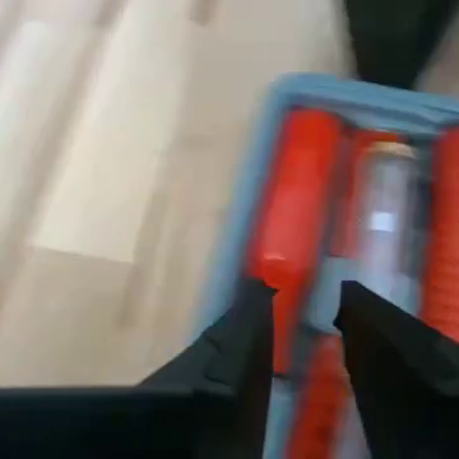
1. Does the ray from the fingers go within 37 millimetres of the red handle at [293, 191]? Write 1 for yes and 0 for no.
1
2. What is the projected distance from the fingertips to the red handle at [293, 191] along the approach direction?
about 2.5 centimetres
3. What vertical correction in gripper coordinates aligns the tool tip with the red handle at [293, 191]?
up by 2.3 centimetres
